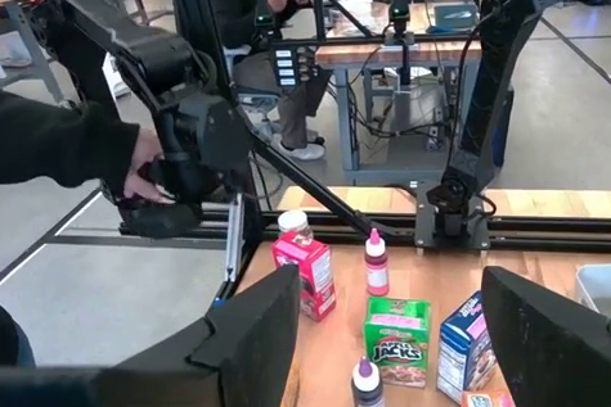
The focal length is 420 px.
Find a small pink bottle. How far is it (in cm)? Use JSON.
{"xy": [376, 245], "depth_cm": 60.6}
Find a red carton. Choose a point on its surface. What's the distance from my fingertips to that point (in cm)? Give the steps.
Where the fingertips would meet: pixel (396, 283), depth: about 10.9 cm
Red carton: pixel (296, 249), depth: about 57.3 cm
Forward = object depth - fingertip depth = 57.3 - 10.9 = 46.4 cm
Right of the fingertips: about -9.1 cm
Down from the fingertips: about 3.2 cm
Total distance = sqrt(forward^2 + right^2 + down^2) = sqrt(46.4^2 + (-9.1)^2 + 3.2^2) = 47.4 cm
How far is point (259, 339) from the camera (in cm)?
7.4
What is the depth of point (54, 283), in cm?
198.3
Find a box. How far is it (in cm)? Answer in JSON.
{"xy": [465, 348], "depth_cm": 43.9}
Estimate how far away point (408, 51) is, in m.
1.762
